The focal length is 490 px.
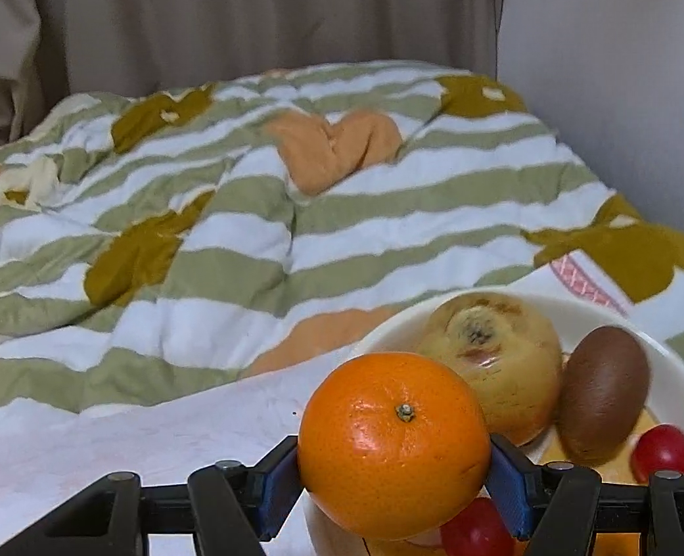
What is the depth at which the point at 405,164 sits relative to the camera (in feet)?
2.464

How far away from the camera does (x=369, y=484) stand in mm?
116

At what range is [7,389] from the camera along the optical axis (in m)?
0.486

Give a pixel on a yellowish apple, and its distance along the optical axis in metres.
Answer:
(491, 366), 0.184 metres

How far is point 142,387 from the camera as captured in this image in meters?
0.443

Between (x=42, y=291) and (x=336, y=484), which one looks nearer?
(x=336, y=484)

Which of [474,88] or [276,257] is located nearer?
[276,257]

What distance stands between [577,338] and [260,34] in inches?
45.75

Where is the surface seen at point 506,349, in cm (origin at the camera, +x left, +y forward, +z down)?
(-6.5, 18.6, 2.8)

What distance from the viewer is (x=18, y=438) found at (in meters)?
0.263

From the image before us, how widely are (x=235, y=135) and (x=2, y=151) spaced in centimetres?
61.0

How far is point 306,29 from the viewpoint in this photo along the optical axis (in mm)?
1164

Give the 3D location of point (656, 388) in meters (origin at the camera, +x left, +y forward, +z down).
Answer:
(-0.164, 0.214, 0.055)

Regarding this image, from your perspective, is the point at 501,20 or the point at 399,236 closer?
the point at 399,236

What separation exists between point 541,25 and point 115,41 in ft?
3.309

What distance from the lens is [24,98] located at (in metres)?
0.944

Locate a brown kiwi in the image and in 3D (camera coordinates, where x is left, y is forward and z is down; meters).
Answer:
[603,395], at (-0.112, 0.186, 0.049)

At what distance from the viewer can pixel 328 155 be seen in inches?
29.06

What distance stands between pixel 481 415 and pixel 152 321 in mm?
432
